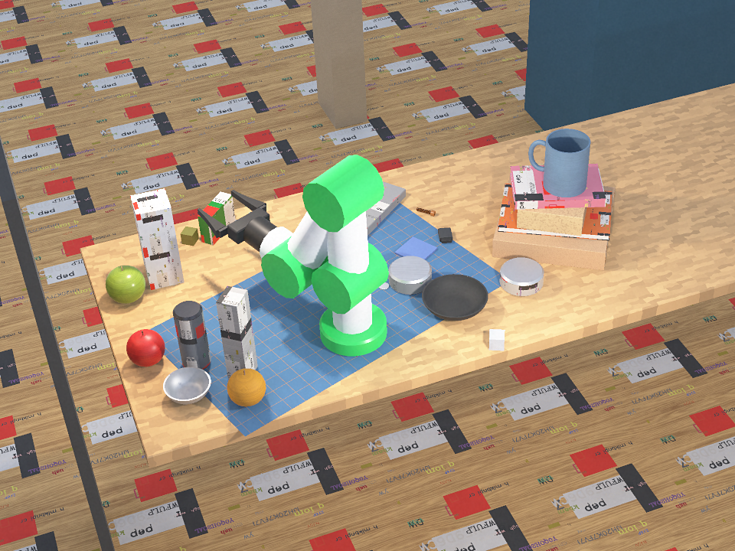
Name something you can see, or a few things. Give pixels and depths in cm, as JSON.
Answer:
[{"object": "bowl", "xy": [187, 385], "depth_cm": 221.6}]

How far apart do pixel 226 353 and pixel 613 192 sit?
89.9 cm

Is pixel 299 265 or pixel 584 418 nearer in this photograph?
pixel 299 265

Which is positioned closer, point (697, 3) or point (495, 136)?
point (697, 3)

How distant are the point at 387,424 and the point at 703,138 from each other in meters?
1.111

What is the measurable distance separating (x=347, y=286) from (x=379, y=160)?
2.076m

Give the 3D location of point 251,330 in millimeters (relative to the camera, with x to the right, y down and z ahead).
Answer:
(-207, 99, 2187)

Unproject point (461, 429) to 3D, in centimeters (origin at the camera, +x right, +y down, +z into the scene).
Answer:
(24.7, 40.7, 322.5)

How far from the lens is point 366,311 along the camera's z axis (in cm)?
223.7

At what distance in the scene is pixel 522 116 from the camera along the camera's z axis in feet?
14.300

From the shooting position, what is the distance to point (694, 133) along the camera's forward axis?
277.7cm

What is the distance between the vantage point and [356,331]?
225.5 cm

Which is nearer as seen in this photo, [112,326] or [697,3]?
[112,326]

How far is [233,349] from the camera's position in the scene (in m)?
2.172

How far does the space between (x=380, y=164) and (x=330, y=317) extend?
1.928 metres

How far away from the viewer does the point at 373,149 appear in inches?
166.78

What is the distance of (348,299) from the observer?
7.095ft

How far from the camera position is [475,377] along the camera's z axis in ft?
11.057
